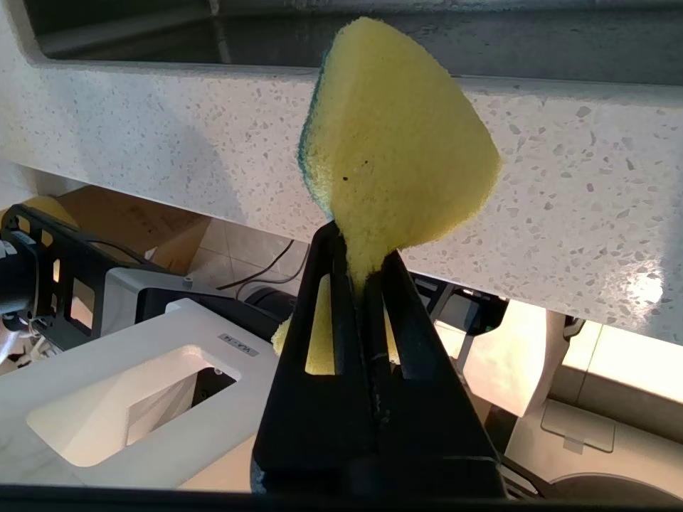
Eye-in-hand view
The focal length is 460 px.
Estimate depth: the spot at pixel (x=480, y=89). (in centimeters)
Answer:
Roughly 19.8 cm
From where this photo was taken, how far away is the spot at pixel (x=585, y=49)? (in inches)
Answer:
Roughly 12.3 in
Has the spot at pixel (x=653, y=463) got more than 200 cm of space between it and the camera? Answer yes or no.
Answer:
No
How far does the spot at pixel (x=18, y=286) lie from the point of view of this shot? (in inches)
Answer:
Roughly 19.8 in
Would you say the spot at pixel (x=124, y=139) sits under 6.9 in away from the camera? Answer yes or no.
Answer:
No
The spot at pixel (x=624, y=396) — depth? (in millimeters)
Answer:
Roughly 1144 mm
